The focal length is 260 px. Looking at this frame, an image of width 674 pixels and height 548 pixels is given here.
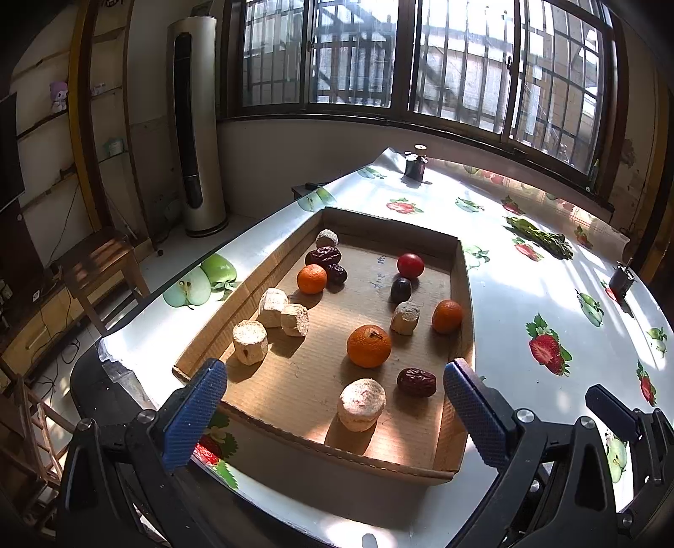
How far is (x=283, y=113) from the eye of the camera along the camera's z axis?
1.45 metres

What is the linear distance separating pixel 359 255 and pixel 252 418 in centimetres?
24.3

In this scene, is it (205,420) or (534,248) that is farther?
(534,248)

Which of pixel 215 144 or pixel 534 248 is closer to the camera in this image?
pixel 534 248

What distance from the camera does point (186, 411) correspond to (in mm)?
68

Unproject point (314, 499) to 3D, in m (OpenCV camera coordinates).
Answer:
(-0.014, 0.136, 0.121)

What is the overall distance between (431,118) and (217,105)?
1517 millimetres

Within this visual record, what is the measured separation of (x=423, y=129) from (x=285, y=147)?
2.829 feet

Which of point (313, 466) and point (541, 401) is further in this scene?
point (541, 401)

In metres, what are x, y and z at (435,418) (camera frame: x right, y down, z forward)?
(0.076, 0.103, 0.169)

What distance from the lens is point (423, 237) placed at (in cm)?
33.4

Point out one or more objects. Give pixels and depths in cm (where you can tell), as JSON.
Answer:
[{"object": "largest", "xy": [368, 345], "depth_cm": 18.9}, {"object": "dark plum", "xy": [400, 288], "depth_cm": 25.5}, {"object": "red tomato", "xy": [410, 265], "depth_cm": 28.4}, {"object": "shallow cardboard tray", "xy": [461, 286], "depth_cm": 26.0}, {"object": "wooden chair", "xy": [101, 269]}]

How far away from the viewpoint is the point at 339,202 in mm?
463

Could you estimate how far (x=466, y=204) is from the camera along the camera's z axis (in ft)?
1.76

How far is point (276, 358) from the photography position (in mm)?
206

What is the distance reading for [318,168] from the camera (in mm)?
1485

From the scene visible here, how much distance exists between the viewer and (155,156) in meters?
1.33

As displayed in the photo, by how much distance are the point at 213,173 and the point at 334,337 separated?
73.17 inches
